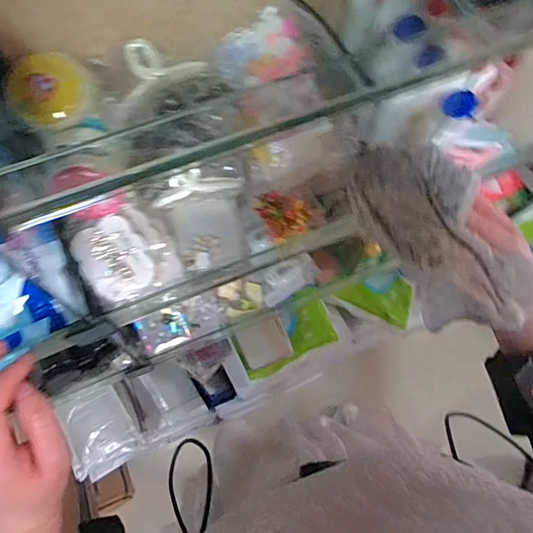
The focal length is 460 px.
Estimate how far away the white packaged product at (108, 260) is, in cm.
47.8
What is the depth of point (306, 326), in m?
0.890
